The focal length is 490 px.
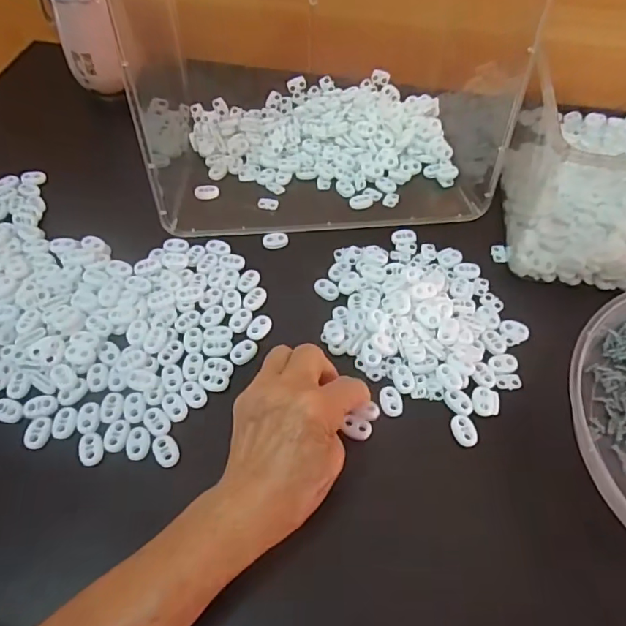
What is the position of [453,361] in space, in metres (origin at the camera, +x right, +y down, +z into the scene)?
(0.105, 0.036, 0.370)

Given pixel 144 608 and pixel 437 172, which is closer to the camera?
pixel 144 608

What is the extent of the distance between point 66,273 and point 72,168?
0.173m

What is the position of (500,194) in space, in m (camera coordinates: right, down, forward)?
(0.180, -0.114, 0.473)

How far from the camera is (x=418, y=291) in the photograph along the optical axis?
0.392 metres

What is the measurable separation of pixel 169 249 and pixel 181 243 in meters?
0.012

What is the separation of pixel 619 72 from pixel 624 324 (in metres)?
0.354

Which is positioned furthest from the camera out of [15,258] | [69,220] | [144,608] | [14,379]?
[69,220]

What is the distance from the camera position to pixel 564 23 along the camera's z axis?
1.768 feet

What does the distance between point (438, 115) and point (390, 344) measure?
0.913ft

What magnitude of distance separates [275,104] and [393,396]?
0.331 meters

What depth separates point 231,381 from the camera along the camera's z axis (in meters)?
0.368

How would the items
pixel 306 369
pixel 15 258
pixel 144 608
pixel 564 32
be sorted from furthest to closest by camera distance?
pixel 564 32
pixel 15 258
pixel 306 369
pixel 144 608

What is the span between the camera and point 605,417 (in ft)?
1.169

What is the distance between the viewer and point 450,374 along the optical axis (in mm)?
365

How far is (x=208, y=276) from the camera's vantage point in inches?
16.46

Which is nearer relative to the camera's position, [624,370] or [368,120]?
[624,370]

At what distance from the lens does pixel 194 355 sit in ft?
1.236

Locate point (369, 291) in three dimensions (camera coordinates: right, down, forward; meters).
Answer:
(0.047, -0.018, 0.407)

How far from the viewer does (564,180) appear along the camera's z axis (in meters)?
0.446

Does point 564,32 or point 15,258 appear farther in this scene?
point 564,32

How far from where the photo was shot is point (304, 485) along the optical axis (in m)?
0.274

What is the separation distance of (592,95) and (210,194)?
47.6 cm
